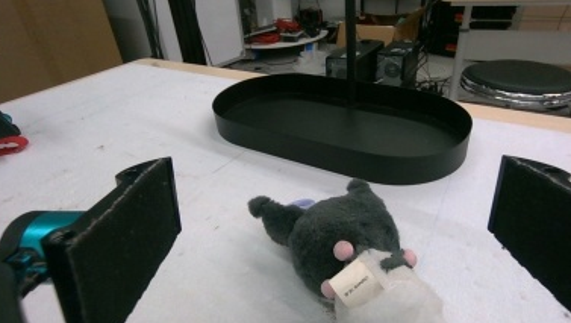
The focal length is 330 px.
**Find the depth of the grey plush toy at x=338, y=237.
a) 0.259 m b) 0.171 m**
b

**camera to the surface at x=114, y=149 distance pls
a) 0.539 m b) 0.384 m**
b

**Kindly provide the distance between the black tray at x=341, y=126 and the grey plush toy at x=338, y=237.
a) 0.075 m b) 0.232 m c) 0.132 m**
b

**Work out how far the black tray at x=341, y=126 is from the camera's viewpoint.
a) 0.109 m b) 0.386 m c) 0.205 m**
b

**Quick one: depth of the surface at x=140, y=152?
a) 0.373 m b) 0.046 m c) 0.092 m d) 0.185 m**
a

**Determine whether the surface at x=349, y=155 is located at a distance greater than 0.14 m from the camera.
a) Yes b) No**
a

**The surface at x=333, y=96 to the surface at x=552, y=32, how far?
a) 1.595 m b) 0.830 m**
a

